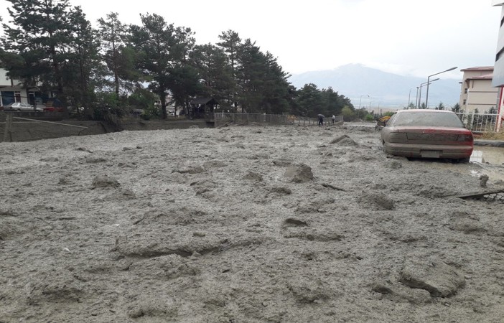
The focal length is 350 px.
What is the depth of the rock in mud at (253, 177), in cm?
630.1
